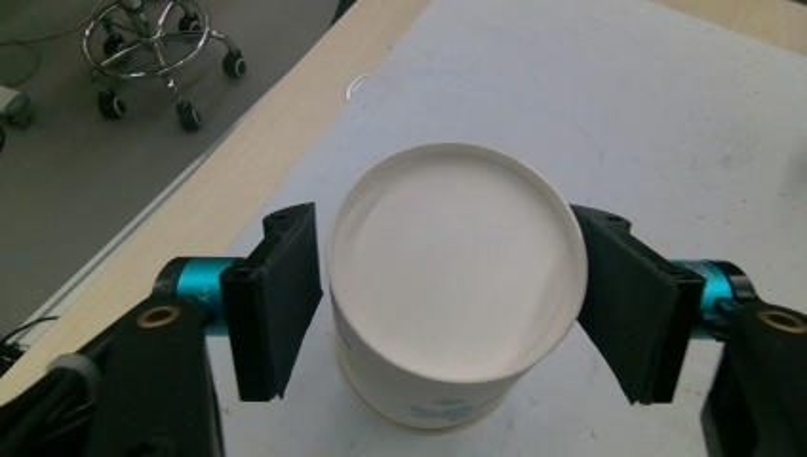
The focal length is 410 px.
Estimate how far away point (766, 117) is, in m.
0.348
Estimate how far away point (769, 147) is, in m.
0.335
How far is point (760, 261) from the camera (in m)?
0.294
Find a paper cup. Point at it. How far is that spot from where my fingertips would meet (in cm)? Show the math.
Where the fingertips would meet: pixel (441, 251), depth: about 11.2 cm
Paper cup: pixel (457, 269), depth: about 8.6 cm
Forward = object depth - fingertip depth = 8.6 - 11.2 = -2.6 cm
Right of the fingertips: about 0.1 cm
Down from the fingertips: about 0.2 cm
Total distance = sqrt(forward^2 + right^2 + down^2) = sqrt((-2.6)^2 + 0.1^2 + 0.2^2) = 2.6 cm
